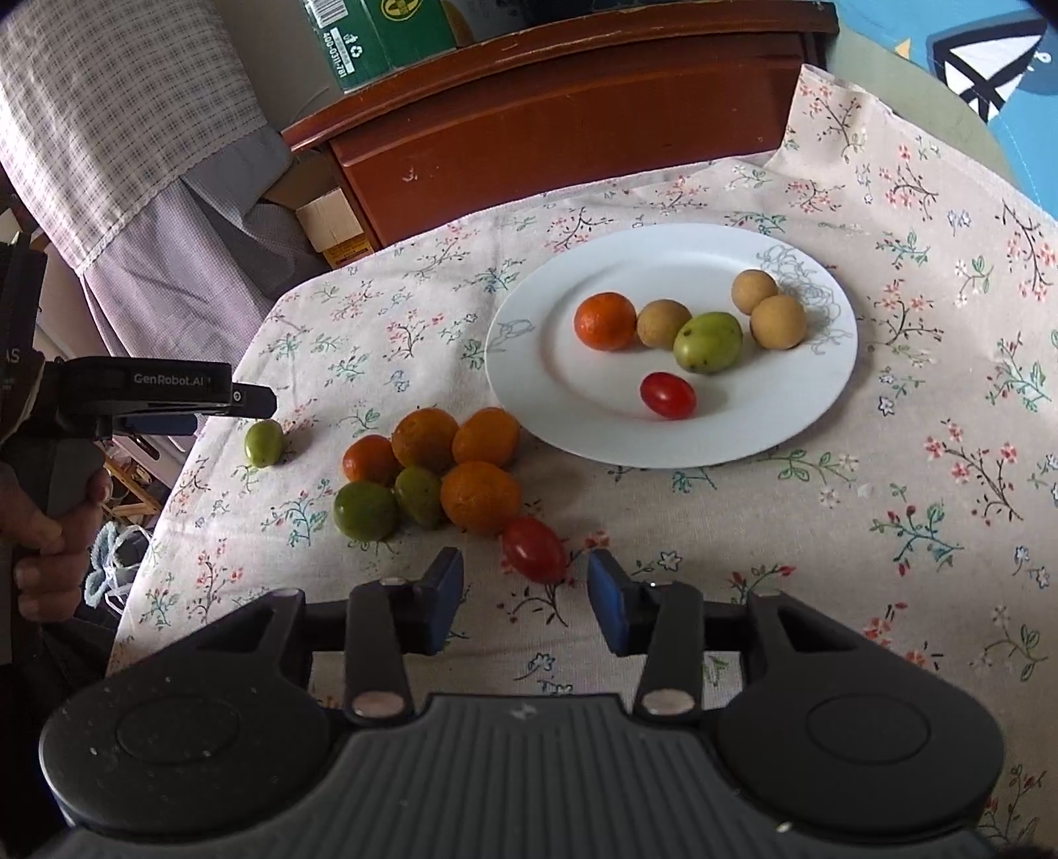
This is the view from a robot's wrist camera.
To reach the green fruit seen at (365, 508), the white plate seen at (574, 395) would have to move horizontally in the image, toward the left.
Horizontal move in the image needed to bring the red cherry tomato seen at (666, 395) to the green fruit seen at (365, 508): left.
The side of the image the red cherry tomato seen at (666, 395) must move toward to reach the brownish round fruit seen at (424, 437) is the left.
